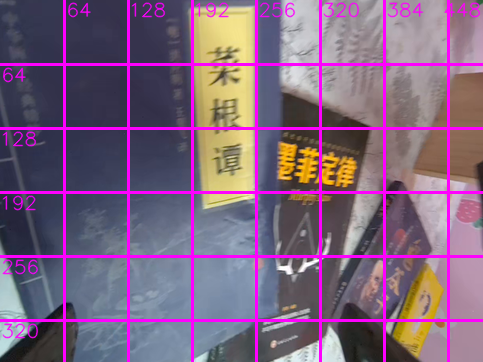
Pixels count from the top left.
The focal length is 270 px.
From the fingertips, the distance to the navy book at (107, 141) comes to 7.9 cm.
